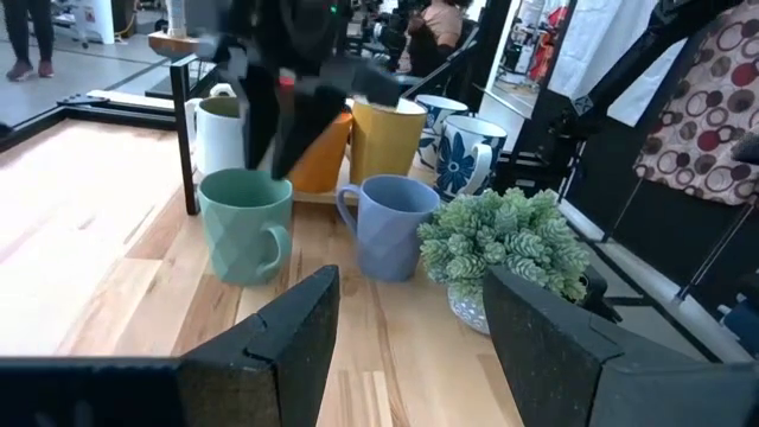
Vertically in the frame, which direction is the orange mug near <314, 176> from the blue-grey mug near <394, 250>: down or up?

up

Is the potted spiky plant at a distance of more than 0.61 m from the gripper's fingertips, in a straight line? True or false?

false

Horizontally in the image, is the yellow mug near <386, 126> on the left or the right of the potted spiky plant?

left

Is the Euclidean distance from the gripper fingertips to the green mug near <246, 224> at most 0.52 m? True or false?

true

